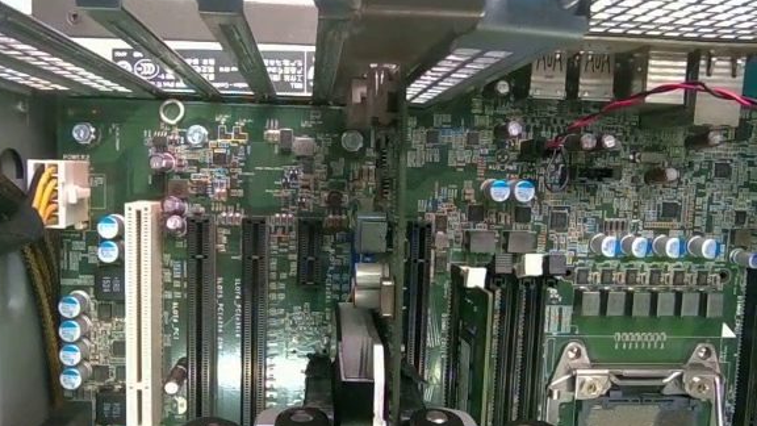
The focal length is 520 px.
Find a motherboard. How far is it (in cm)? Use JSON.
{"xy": [571, 299], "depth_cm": 20.8}
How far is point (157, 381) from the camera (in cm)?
19.4
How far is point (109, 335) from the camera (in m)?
0.197
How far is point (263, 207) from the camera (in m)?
0.198
